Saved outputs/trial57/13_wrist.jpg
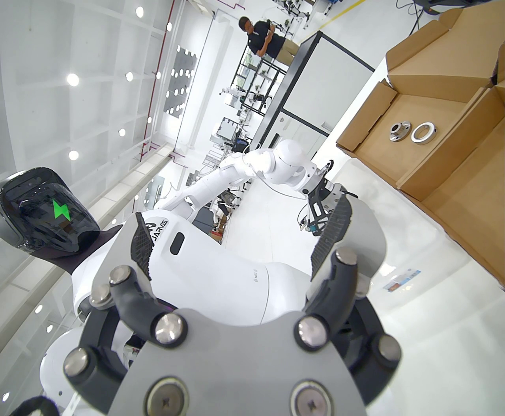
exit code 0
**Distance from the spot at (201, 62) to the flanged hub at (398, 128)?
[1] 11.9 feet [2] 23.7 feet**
[2] 23.7 feet

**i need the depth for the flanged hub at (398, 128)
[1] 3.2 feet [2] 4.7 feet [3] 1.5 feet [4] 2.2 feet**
[3] 1.5 feet

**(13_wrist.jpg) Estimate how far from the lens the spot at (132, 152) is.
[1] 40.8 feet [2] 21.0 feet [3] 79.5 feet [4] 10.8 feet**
[2] 21.0 feet

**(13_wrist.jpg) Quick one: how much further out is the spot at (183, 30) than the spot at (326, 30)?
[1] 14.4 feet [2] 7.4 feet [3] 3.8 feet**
[2] 7.4 feet

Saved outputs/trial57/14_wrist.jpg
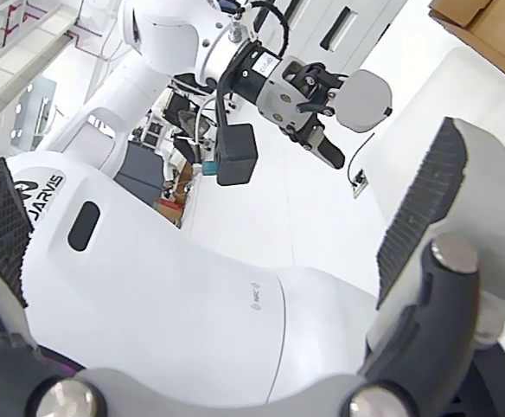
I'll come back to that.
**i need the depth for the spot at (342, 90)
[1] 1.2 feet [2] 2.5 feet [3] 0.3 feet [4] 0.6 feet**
[1] 1.2 feet

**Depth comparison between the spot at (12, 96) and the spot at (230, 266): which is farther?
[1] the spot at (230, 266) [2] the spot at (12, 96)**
[2] the spot at (12, 96)

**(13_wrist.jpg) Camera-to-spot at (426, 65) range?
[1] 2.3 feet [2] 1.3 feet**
[2] 1.3 feet

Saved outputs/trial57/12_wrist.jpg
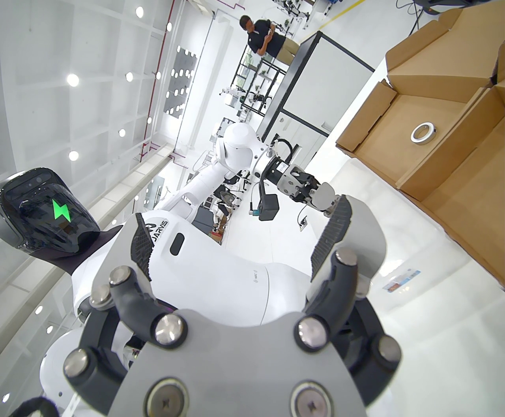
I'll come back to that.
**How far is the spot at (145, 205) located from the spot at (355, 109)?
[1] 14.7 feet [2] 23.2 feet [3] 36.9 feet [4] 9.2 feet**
[2] 23.2 feet

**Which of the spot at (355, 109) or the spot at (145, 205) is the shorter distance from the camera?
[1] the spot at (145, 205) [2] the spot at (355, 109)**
[2] the spot at (355, 109)

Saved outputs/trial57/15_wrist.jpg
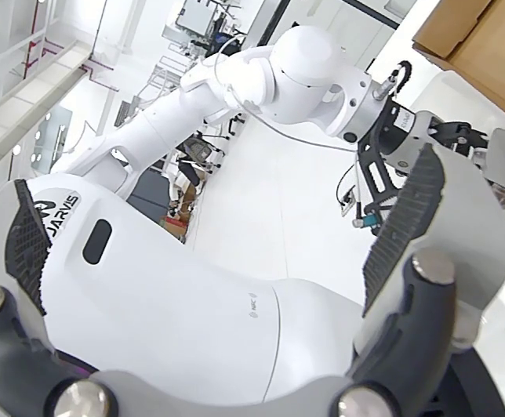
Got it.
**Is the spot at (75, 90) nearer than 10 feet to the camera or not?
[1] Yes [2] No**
[2] No

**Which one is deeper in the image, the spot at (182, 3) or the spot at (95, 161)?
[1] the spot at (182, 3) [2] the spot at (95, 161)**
[1] the spot at (182, 3)

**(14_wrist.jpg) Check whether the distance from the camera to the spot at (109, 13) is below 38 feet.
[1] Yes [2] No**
[1] Yes

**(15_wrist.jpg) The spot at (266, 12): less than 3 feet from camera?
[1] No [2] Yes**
[1] No

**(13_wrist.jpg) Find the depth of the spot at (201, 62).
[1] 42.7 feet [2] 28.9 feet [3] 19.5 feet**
[3] 19.5 feet

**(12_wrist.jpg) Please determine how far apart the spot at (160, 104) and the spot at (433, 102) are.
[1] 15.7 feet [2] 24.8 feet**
[2] 24.8 feet

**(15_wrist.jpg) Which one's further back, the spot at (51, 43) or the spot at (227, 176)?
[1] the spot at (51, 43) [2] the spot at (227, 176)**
[1] the spot at (51, 43)

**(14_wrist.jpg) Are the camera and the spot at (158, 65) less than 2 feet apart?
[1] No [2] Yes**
[2] Yes

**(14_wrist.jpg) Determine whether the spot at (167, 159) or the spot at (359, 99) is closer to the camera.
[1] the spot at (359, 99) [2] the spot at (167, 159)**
[1] the spot at (359, 99)

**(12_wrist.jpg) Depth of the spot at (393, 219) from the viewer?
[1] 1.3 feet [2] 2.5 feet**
[1] 1.3 feet

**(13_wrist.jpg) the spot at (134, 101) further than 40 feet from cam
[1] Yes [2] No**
[2] No

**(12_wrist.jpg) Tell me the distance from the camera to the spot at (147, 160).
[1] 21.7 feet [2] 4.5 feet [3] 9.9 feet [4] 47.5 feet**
[1] 21.7 feet

